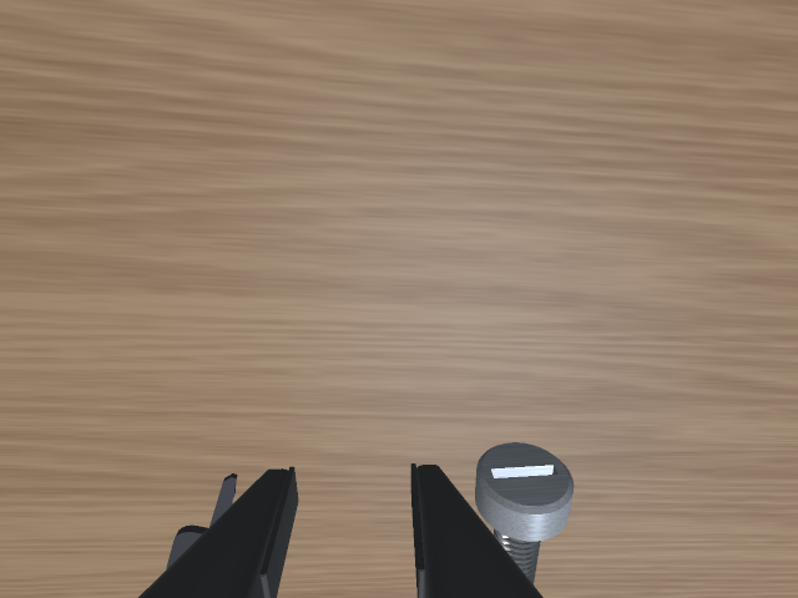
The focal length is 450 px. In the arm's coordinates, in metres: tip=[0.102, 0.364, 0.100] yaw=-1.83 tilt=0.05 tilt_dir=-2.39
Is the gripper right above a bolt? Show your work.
Bolt: at (523, 498)
Where the gripper would land: (357, 388)
Gap right in the picture ≈ 0.049 m
Gap up in the picture ≈ -0.024 m
Picture right, in the arm's axes = (cos(yaw), sin(yaw)) = (cos(-1.83), sin(-1.83)) = (-0.256, -0.967)
Picture up, in the arm's axes = (-sin(yaw), cos(yaw)) = (0.967, -0.256)
Move = gap right × picture right + gap up × picture up = 0.049 × (-0.256, -0.967) + (-0.024) × (0.967, -0.256) = (-0.036, -0.041) m
Target = tip + move = (0.102, 0.364) + (-0.036, -0.041) = (0.066, 0.323) m
Length of the move = √((-0.036)² + (-0.041)²) = 0.055 m
Lined up (within 0.02 m)? 0.055 ≥ 0.02, so no
